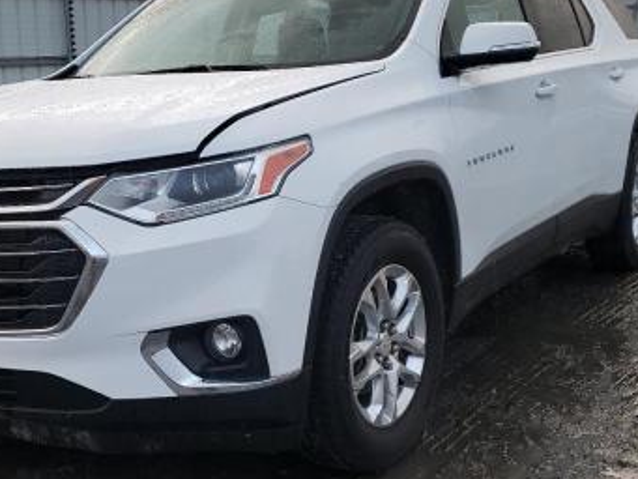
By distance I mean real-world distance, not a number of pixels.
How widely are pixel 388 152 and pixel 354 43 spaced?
0.65 meters

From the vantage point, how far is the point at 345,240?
3.20m

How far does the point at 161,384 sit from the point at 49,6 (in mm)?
11336

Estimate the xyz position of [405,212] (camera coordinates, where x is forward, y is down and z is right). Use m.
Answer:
(3.66, -0.10, 0.32)

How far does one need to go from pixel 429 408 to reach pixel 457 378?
75cm

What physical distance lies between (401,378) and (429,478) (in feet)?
1.16

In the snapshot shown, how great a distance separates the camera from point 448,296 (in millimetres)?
3883

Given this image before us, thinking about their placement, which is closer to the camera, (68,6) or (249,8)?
(249,8)

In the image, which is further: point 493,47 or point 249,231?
point 493,47

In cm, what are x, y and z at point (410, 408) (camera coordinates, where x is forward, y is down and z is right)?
(348, 60, 32)

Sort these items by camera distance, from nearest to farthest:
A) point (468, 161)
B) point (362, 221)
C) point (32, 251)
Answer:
point (32, 251) → point (362, 221) → point (468, 161)

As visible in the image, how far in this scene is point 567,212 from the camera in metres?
5.03

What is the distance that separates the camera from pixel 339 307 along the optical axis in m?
3.05

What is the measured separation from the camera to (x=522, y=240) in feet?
14.7

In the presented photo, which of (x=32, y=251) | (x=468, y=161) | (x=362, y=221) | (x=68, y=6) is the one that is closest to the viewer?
(x=32, y=251)

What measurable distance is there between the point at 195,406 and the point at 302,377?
34cm

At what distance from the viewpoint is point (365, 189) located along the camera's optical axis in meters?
3.18

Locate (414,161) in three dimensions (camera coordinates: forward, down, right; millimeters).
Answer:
(3466, -272, 331)

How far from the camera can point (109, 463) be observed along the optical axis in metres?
3.51

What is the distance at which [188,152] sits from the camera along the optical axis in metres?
2.76

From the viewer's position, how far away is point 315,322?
297cm

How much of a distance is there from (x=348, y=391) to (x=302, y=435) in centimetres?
20

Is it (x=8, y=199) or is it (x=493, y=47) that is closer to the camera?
(x=8, y=199)
